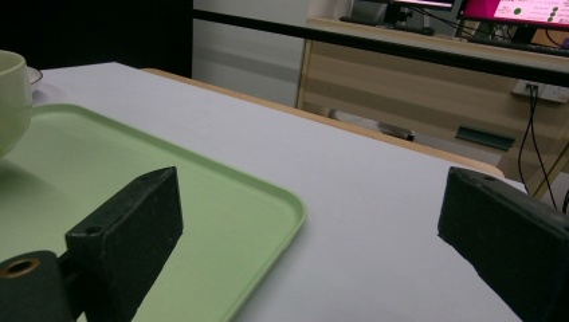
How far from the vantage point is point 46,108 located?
37.6 centimetres

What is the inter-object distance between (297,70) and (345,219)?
134.0 cm

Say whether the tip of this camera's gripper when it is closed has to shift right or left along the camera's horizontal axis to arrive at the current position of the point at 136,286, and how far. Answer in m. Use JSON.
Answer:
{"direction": "left", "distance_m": 0.044}

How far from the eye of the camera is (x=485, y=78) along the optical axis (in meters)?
1.14

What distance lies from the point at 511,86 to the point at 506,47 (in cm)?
18.3

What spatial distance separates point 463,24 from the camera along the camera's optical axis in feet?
5.05

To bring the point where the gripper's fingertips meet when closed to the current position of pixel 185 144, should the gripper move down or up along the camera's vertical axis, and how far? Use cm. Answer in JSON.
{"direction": "up", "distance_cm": 2.7}

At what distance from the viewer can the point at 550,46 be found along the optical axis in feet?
4.43

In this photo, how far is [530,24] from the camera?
1.28 m

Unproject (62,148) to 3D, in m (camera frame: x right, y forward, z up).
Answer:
(-0.237, 0.310, 0.013)

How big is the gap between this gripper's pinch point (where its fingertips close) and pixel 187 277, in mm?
127

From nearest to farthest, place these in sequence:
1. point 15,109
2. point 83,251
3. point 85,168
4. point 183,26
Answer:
point 83,251, point 15,109, point 85,168, point 183,26

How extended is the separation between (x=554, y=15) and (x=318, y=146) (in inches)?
59.11

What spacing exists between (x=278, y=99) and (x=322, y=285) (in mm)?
1481

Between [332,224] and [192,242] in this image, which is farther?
[332,224]

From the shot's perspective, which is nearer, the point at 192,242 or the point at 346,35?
the point at 192,242

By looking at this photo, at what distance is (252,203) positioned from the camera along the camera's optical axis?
0.27 m

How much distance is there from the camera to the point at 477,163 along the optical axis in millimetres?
470

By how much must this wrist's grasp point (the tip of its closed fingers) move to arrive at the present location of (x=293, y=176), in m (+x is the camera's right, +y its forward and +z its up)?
(0.001, 0.209, -0.011)

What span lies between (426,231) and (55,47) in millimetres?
1266

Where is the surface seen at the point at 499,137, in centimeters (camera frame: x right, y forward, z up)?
(89.4, 119.8, 9.6)

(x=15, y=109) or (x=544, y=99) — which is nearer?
(x=15, y=109)

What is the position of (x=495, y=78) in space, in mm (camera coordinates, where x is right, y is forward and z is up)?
(822, 1122, 319)

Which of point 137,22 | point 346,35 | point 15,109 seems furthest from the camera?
point 137,22

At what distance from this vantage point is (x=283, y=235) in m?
0.23

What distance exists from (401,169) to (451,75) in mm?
1047

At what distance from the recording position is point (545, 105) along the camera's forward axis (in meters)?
1.09
